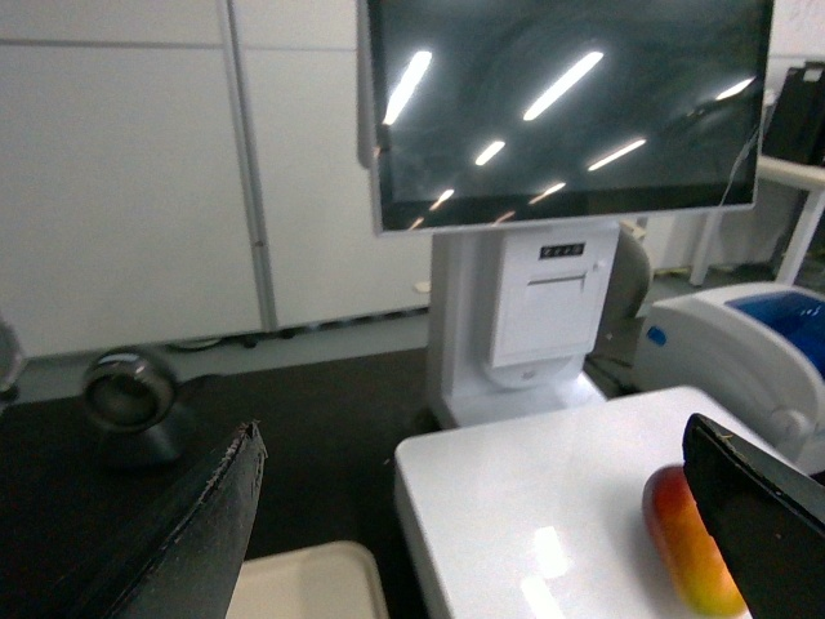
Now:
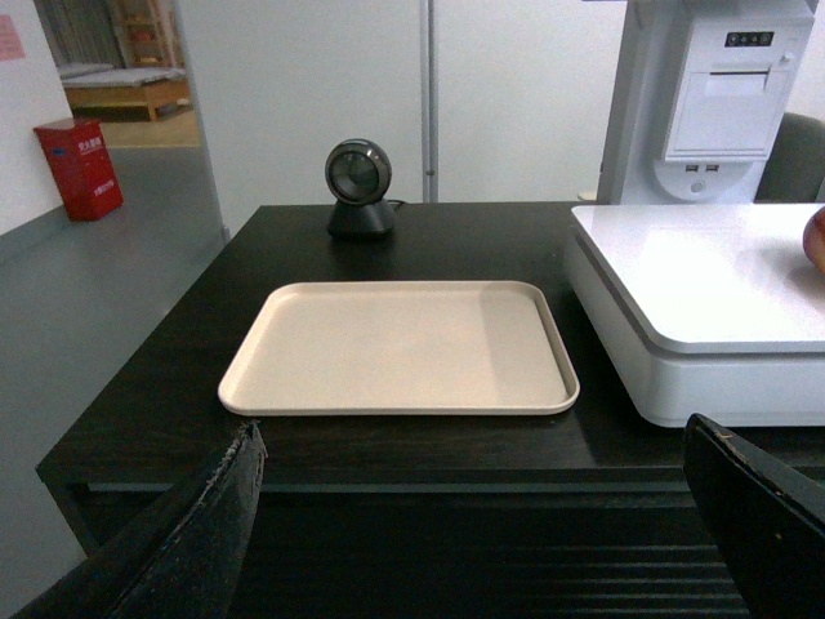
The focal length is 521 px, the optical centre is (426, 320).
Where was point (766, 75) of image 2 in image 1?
[582, 280]
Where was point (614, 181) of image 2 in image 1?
[442, 376]
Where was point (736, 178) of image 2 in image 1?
[565, 362]
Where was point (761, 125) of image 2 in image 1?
[582, 323]
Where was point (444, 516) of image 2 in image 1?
out of view
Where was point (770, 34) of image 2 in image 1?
[581, 245]
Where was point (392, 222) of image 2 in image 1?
[189, 431]
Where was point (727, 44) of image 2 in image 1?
[541, 257]
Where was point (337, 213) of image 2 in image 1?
[108, 440]
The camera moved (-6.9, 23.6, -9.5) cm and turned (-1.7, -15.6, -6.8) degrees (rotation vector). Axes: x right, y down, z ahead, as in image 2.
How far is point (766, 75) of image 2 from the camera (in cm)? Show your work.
Match in image 1: (582, 280)
Lens distortion: small
With the camera's turn undone = (582, 280) rotated by (1.7, 15.6, 6.8) degrees = (761, 288)
Disparity in y = 288 - 75 = 213 px
Pixels from centre = 288 - 320 = -32 px
Depth = (focal length * move down - pixels from centre * move ahead) / disparity = (521 * 23.6 - (-32) * (-9.5)) / 213 = (12295.6 - 304) / 213 = 11991.6 / 213 = 56.3 cm
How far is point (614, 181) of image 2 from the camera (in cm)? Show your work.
Match in image 1: (442, 376)
Lens distortion: small
With the camera's turn undone = (442, 376) rotated by (1.7, 15.6, 6.8) degrees = (582, 373)
Disparity in y = 373 - 181 = 192 px
Pixels from centre = 373 - 320 = 53 px
Depth = (focal length * move down - pixels from centre * move ahead) / disparity = (521 * 23.6 - 53 * (-9.5)) / 192 = (12295.6 - (-503.5)) / 192 = 12799.1 / 192 = 66.7 cm
